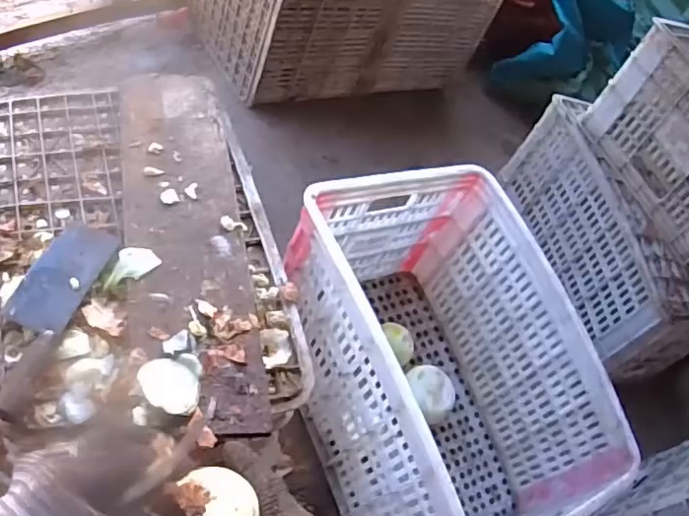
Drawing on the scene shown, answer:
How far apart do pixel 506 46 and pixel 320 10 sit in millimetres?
615

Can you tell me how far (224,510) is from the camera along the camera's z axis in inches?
13.99

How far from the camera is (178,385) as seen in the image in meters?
0.556

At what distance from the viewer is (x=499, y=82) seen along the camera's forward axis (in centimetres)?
151.1

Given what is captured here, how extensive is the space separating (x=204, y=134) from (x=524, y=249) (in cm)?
49.5

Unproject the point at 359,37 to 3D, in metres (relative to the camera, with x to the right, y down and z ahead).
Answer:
(0.060, -0.433, 1.158)

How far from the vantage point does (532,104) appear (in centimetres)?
154.7

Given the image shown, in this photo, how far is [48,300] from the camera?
57.5 centimetres

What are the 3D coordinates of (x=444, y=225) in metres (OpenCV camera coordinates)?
(0.173, -0.058, 1.028)

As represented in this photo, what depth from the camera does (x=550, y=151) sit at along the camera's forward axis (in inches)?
48.78

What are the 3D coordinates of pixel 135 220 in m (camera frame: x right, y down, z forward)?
(-0.235, -0.046, 0.668)

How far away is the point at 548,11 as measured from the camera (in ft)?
5.107

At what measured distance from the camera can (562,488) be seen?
2.930ft

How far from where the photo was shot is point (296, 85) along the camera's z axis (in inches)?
47.92
